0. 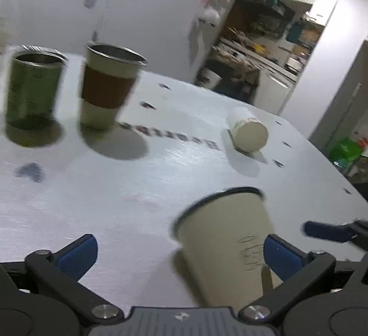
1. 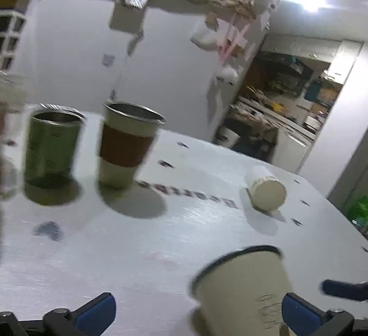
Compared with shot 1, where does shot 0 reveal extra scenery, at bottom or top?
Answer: bottom
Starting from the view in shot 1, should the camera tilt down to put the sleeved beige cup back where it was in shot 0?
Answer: yes
